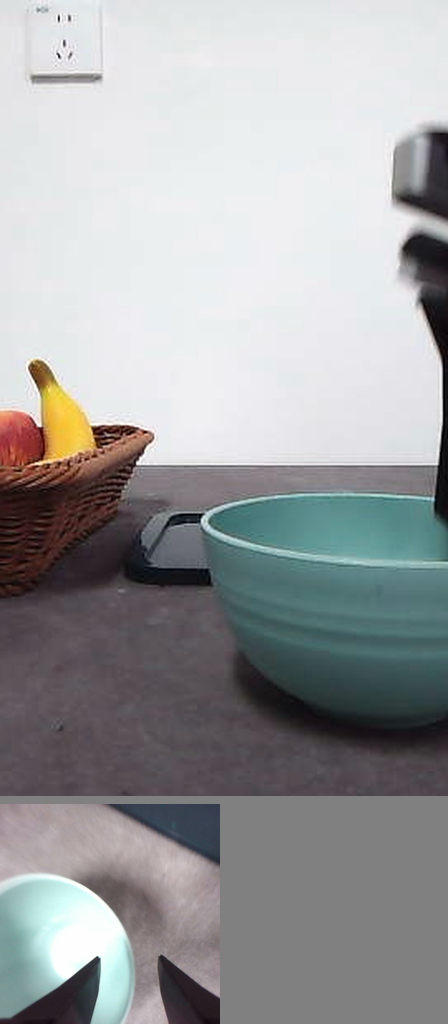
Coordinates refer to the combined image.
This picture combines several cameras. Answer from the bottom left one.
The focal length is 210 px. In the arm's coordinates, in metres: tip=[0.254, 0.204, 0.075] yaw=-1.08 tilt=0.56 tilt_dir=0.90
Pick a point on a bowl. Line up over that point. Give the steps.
Bowl: pixel (47, 951)
Going straight down, the gripper lands at: (134, 961)
Error right in the picture ≈ -0.084 m
Error up in the picture ≈ 0.004 m
Picture right, in the arm's axes = (cos(yaw), sin(yaw)) = (cos(-1.08), sin(-1.08)) = (0.471, -0.882)
Picture up, in the arm's axes = (-sin(yaw), cos(yaw)) = (0.882, 0.471)
Move = error right × picture right + error up × picture up = -0.084 × (0.471, -0.882) + 0.004 × (0.882, 0.471) = (-0.036, 0.076) m
Goal = tip + move = (0.254, 0.204) + (-0.036, 0.076) = (0.218, 0.280) m
Distance to move = √((-0.036)² + 0.076²) = 0.084 m
Lined up to begin with (within 0.02 m)? 0.084 ≥ 0.02, so no
